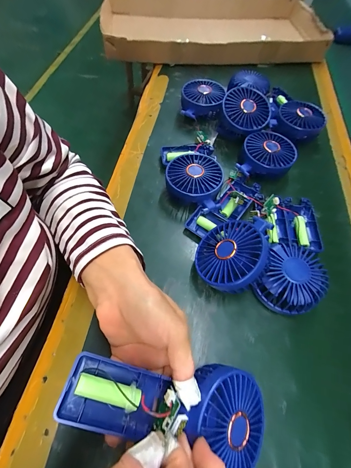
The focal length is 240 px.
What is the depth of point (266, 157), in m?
0.380
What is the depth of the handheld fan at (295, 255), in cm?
32.5
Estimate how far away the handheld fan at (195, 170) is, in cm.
38.7
